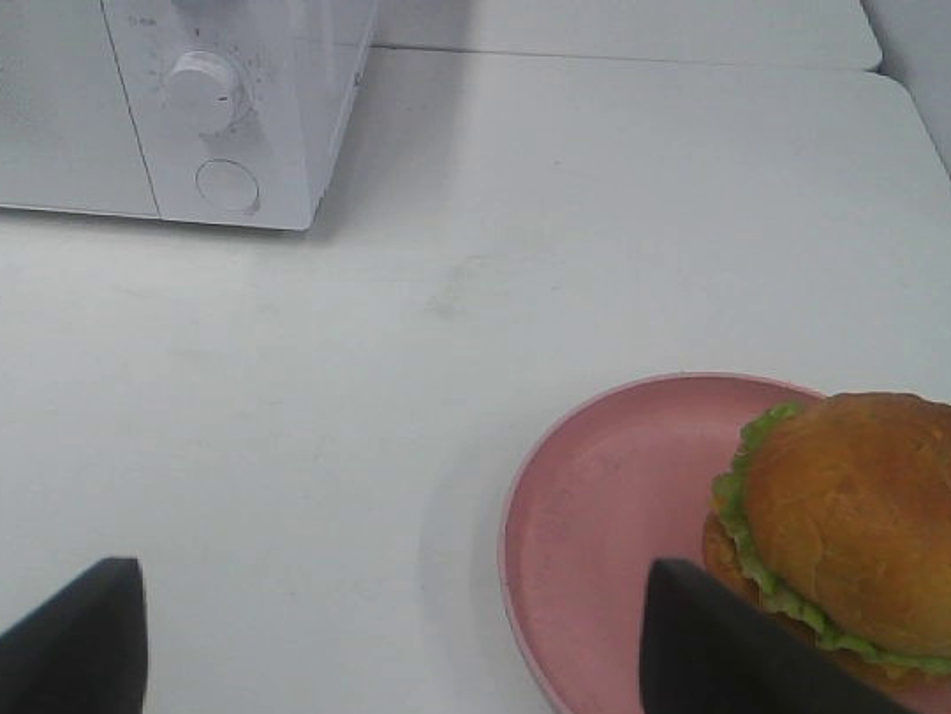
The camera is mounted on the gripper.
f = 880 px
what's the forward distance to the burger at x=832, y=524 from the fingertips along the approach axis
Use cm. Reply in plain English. Looking down the gripper's axis, the fingertips are behind the burger at x=832, y=524 by 16.1 centimeters.
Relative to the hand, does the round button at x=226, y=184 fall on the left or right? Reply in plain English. Aligning the TCP with the round button at x=226, y=184 requires a shift to the left.
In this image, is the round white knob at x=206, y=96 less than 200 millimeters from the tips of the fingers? no
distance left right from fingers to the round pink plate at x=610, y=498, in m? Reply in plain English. The side offset from the fingertips to the round pink plate at x=610, y=498 works out to 0.105 meters to the right.
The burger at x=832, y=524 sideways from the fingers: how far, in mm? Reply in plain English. The lateral shift required before the jaws line up with the burger at x=832, y=524 is 151 millimeters to the right.
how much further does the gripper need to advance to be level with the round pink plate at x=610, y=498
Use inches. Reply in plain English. The forward distance from the fingertips along the gripper's axis to the round pink plate at x=610, y=498 is 10.4 inches.
